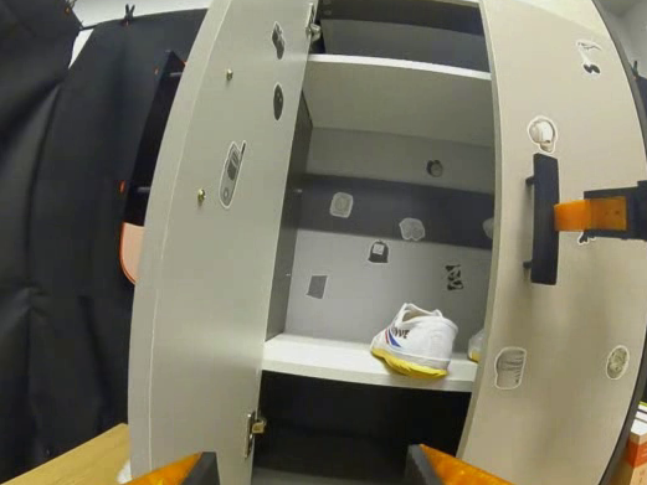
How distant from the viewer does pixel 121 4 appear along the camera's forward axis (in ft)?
3.366

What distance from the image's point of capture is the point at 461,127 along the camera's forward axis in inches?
25.18

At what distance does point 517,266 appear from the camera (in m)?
0.368

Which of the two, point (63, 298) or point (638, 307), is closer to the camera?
point (638, 307)

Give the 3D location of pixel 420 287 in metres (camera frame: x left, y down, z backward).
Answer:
(-0.172, 0.088, -0.685)

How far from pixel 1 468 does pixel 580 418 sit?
1.138 m

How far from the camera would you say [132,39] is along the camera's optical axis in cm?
98.6

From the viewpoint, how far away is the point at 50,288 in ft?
2.654

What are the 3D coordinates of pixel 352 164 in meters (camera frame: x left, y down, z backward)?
(-0.053, -0.165, -0.721)

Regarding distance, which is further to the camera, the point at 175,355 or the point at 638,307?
the point at 638,307

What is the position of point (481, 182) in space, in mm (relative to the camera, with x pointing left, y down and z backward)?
(-293, -131, -694)

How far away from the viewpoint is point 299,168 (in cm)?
64.9

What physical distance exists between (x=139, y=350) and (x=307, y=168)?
596 mm

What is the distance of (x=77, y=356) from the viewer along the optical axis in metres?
0.852

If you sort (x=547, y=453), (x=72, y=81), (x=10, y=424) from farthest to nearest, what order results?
(x=72, y=81) > (x=10, y=424) > (x=547, y=453)

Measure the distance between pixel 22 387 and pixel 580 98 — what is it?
1.244 m

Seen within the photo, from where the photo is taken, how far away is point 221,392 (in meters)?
0.291

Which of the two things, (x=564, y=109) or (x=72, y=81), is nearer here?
(x=564, y=109)

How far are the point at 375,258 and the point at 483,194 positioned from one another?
0.246 meters

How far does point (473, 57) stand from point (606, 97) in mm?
296

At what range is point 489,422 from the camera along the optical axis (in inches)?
13.70

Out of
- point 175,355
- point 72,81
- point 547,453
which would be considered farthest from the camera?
point 72,81

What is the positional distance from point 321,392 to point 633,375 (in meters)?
0.500
